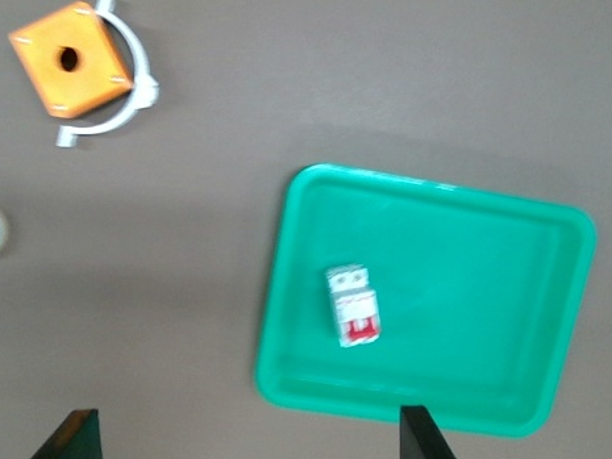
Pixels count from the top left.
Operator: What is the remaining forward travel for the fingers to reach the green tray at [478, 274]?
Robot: 38.6 centimeters
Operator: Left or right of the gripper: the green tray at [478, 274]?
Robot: right
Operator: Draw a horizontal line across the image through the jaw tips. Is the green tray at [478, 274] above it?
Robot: yes
